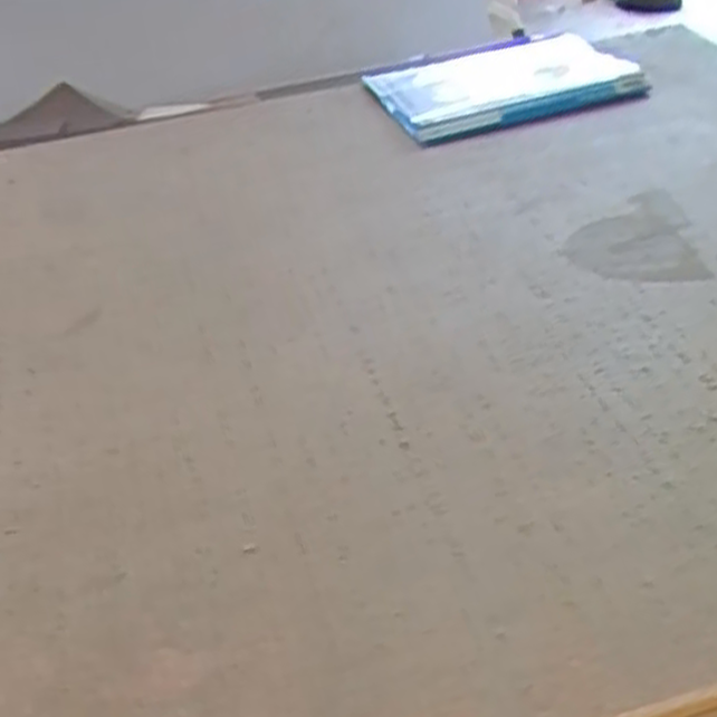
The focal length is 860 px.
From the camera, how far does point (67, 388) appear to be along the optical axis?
0.83 meters

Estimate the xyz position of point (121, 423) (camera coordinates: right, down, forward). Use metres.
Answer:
(-0.218, 0.060, 0.782)

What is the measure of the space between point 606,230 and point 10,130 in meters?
1.94

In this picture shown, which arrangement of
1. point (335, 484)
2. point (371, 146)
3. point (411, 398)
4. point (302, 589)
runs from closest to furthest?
point (302, 589)
point (335, 484)
point (411, 398)
point (371, 146)

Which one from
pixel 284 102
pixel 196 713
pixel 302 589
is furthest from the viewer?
pixel 284 102

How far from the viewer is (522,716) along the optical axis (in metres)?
0.53

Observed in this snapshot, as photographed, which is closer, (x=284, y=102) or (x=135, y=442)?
(x=135, y=442)

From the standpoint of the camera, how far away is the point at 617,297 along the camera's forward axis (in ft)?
2.80

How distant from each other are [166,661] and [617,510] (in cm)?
34.7

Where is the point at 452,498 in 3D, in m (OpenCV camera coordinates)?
(0.075, 0.111, 0.682)

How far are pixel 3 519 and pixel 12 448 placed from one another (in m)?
0.08

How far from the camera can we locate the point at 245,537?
659 mm

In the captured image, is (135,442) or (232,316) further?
(232,316)

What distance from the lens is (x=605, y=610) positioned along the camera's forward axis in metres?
0.59

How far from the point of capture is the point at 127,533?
26.20 inches

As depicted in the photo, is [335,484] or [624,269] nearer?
[335,484]

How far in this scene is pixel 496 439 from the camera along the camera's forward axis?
723 millimetres

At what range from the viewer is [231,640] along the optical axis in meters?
0.59

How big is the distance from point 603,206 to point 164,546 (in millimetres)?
623

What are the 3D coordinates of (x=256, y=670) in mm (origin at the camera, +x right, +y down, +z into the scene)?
(-69, 209, 570)

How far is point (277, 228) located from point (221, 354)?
0.25 meters

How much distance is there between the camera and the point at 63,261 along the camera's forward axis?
1.00 meters

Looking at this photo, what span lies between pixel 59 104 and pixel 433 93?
140.1 cm
